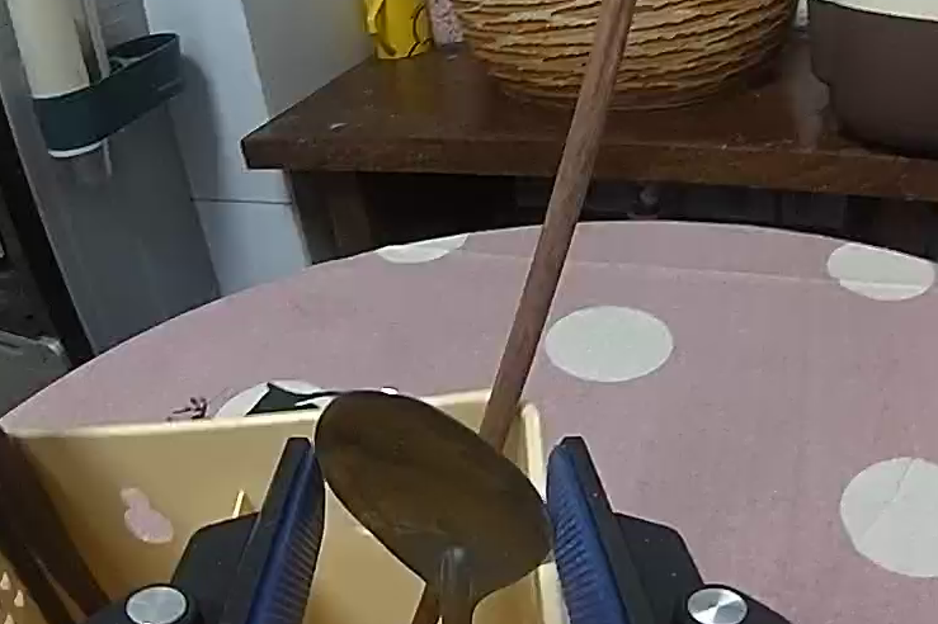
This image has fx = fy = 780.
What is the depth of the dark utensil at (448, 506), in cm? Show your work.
Physical span ≈ 2.4 cm
Opposite edges: (387, 546), (513, 465)
Span in the image = sqrt((513 - 387)^2 + (546 - 465)^2) = 150 px
Depth = focal length * physical span / span in the image = 780 * 2.4 / 150 = 12.5 cm
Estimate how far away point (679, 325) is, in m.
0.43
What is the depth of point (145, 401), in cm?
44.3
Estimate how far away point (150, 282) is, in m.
0.97
